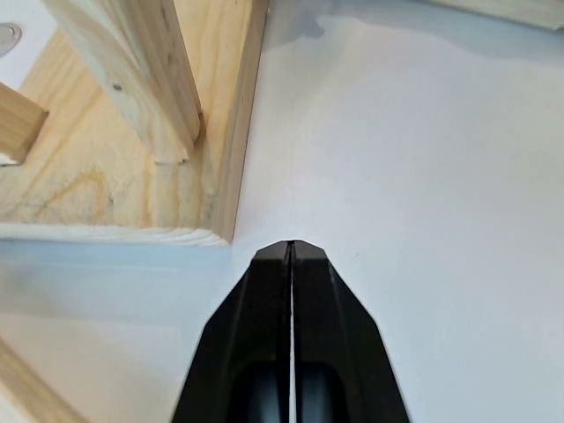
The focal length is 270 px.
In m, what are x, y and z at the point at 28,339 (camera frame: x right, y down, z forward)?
(-0.125, 0.052, 0.127)

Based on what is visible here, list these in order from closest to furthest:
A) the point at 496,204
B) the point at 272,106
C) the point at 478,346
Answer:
the point at 478,346 < the point at 496,204 < the point at 272,106

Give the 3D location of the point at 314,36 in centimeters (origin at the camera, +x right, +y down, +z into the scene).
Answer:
(1.9, -14.0, 19.3)

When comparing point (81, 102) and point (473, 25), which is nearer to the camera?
point (81, 102)

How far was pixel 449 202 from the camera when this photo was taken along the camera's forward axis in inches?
5.42

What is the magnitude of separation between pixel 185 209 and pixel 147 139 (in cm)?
3.2

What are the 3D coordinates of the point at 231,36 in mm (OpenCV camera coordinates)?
(-33, -113, 155)

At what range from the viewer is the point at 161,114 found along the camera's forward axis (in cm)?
10.0

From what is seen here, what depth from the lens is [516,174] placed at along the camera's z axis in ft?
0.458

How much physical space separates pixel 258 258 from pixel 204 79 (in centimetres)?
11.6

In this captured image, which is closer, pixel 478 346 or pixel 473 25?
pixel 478 346

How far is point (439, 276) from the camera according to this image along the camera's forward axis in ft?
0.402

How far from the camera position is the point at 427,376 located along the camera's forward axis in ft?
0.351

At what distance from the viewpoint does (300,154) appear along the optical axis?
0.509 ft

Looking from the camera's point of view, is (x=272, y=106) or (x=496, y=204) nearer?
(x=496, y=204)

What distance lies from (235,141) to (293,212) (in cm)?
4.9

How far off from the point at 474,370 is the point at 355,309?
0.081 meters

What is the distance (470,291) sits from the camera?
0.391 ft

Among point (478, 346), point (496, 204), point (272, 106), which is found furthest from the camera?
point (272, 106)

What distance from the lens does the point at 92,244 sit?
0.140 metres

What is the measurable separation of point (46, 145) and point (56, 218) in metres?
0.046

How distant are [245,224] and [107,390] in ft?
0.311

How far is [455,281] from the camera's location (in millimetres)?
121
